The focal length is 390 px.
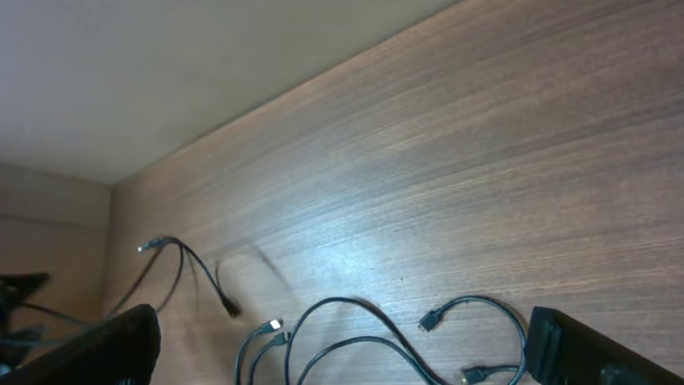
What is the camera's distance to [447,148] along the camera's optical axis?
0.483 m

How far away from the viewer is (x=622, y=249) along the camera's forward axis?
1.184 ft

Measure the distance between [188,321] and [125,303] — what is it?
23.3 cm

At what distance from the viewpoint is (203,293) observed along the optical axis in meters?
0.703

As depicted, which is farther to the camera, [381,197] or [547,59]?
[381,197]

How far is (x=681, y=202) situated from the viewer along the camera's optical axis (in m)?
0.342

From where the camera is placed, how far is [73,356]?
68mm

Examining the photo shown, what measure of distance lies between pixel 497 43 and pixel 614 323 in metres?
0.334

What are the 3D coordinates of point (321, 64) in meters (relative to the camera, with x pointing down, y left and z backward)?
(-0.207, 0.033, -0.624)

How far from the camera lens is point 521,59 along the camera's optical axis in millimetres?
449

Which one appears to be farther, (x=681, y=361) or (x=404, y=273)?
(x=404, y=273)

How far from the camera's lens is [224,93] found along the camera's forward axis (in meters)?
0.668

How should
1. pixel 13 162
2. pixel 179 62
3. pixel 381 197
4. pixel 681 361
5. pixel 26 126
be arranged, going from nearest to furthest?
pixel 681 361 → pixel 381 197 → pixel 179 62 → pixel 26 126 → pixel 13 162

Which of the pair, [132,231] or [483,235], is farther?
[132,231]

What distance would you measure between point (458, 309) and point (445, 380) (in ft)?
0.263

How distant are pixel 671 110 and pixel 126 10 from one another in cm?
61.1

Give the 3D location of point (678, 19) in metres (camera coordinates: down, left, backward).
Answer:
(-0.170, -0.332, -0.367)

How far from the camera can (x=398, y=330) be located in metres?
0.476

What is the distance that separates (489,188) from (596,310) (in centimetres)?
16.0

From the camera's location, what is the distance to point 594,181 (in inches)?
15.15

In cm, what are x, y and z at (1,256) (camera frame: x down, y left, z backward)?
(12.8, 68.0, -78.3)

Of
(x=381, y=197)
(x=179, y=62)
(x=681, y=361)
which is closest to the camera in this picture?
(x=681, y=361)

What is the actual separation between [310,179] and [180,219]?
1.114 feet
